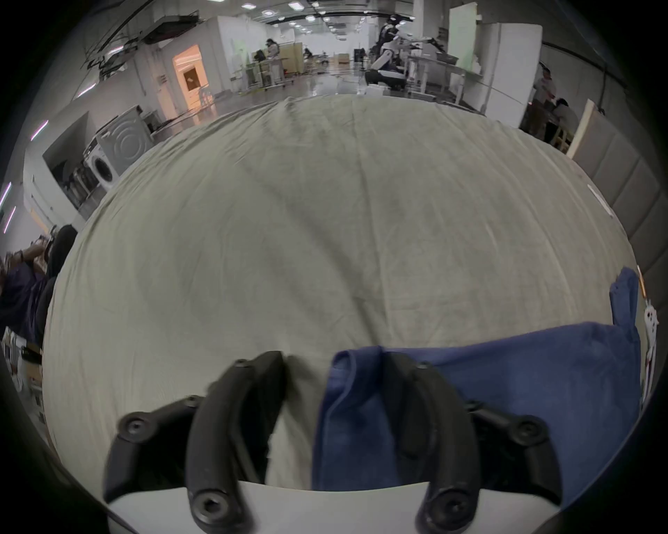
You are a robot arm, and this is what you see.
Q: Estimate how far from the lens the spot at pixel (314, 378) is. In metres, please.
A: Maybe 0.099 metres.
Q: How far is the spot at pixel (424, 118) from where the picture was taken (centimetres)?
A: It's 29.0 centimetres away.
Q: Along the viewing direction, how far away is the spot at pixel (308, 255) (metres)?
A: It's 0.136 metres away.
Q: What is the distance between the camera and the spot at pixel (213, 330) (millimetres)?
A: Around 111 millimetres.
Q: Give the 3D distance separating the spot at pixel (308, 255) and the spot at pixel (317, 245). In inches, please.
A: approx 0.4 inches
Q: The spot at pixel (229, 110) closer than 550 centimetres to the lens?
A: Yes.
